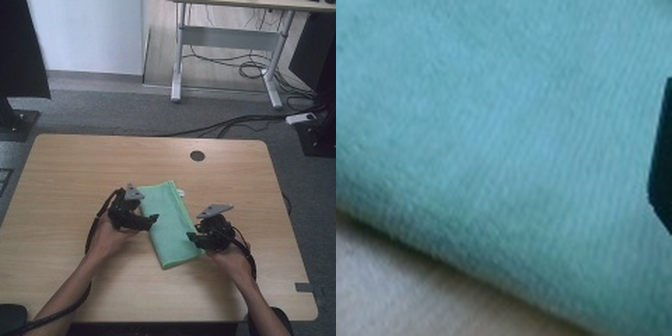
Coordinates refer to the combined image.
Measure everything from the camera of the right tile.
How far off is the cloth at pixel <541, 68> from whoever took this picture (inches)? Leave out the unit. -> 6.0
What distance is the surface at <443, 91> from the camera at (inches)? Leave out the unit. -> 5.7
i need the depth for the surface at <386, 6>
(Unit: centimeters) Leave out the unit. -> 15.4
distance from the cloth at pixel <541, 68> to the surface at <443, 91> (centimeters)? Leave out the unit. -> 2.8
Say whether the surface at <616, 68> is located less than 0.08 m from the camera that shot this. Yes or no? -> No.
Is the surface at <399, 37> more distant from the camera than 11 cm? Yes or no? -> Yes.
